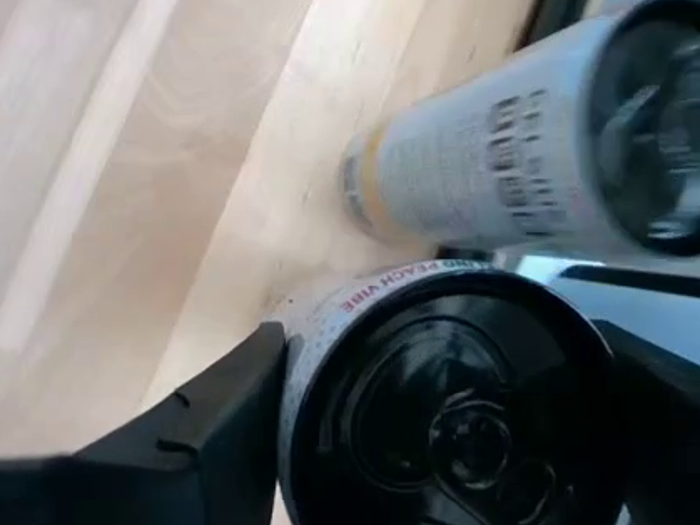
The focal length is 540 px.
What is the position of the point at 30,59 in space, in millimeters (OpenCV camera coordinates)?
(-115, -73, 203)

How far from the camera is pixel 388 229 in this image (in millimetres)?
218

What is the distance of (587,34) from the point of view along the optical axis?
0.10 meters

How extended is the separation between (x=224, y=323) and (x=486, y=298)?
0.16 m

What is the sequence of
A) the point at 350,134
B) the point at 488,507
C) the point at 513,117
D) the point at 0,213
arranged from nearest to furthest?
the point at 488,507, the point at 513,117, the point at 0,213, the point at 350,134

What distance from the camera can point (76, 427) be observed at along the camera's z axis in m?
0.21

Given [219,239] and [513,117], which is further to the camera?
[219,239]

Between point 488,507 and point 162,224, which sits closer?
point 488,507

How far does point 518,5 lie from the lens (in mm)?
262

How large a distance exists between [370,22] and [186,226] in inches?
4.70

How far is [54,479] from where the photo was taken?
0.04 metres

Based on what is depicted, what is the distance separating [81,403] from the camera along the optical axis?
214 mm

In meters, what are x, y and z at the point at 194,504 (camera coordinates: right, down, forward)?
(-0.019, 0.029, 0.067)

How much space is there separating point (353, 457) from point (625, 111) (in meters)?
0.08

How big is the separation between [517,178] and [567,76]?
0.03 m

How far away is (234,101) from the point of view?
225 mm

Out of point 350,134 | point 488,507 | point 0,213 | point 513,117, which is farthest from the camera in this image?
point 350,134

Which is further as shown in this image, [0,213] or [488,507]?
[0,213]

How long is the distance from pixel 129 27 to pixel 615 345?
8.05 inches

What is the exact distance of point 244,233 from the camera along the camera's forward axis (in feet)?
0.75

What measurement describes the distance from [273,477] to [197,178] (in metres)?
0.15

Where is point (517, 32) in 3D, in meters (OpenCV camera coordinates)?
(0.083, -0.114, 0.263)

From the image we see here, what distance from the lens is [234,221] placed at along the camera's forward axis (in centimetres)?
22.7
